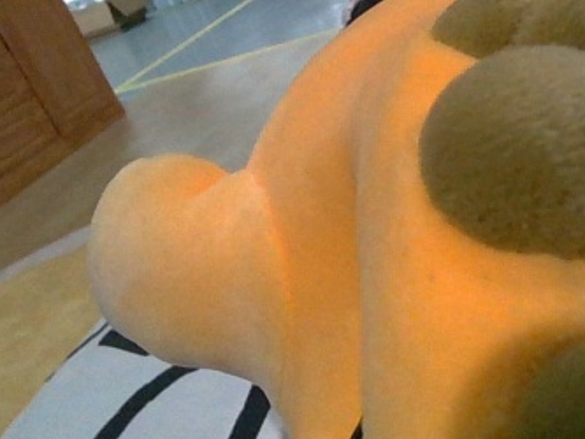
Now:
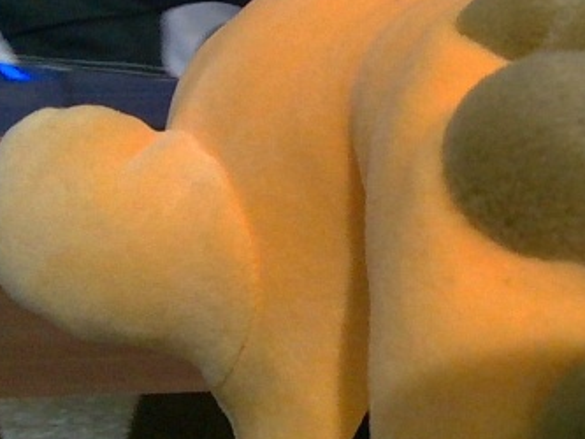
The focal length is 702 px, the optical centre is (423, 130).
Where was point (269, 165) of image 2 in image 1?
moved
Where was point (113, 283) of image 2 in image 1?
moved
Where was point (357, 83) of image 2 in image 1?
moved
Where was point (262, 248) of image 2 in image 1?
moved
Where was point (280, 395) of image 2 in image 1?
moved
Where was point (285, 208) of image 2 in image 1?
moved
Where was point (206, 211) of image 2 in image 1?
moved
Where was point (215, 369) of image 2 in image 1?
moved
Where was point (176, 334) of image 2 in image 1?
moved
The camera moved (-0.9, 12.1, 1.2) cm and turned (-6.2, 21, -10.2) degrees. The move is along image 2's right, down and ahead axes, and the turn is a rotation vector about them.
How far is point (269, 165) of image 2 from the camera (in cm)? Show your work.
Same point in image 1: it moved, so can't triangulate
Depth ≈ 12.1 cm
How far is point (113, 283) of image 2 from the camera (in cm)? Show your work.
Same point in image 1: it moved, so can't triangulate
Depth ≈ 11.6 cm
